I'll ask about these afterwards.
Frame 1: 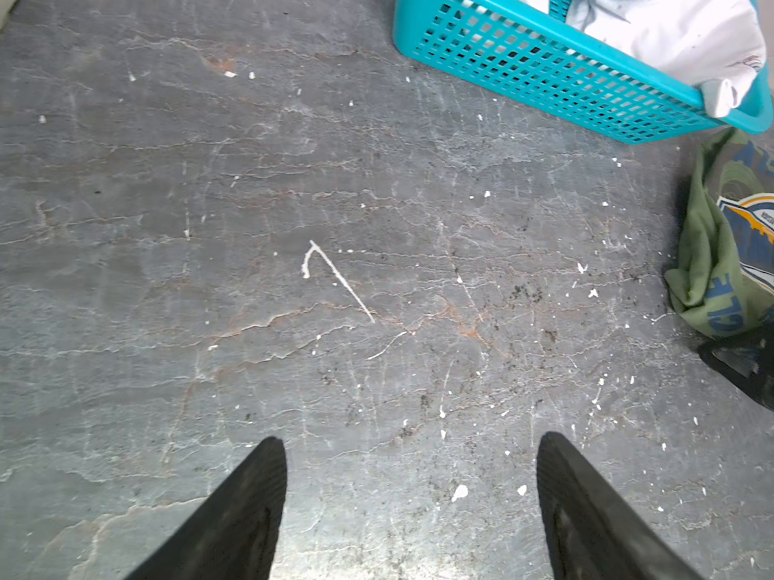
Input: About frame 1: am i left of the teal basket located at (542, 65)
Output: yes
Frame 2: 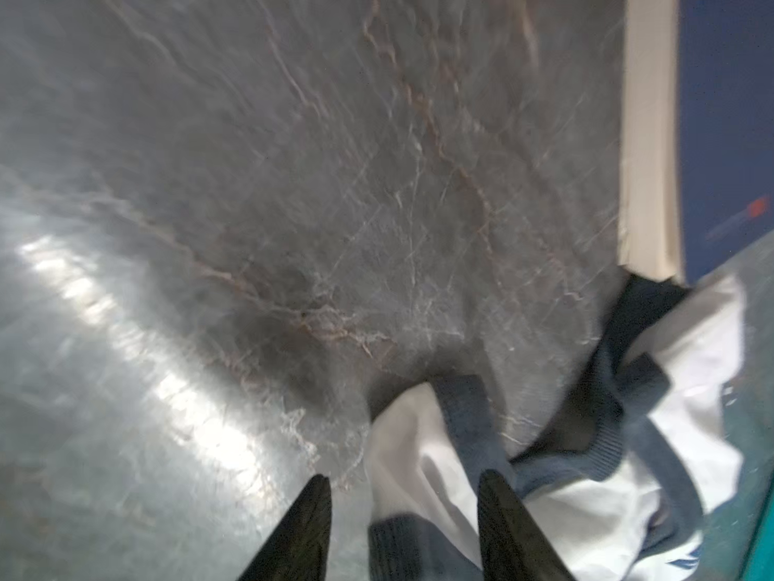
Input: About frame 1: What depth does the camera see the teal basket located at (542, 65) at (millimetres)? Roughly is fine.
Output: 289
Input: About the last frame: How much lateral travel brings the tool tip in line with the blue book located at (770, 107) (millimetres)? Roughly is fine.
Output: right: 110
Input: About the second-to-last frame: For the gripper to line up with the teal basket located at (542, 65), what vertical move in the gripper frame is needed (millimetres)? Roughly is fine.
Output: up: 85
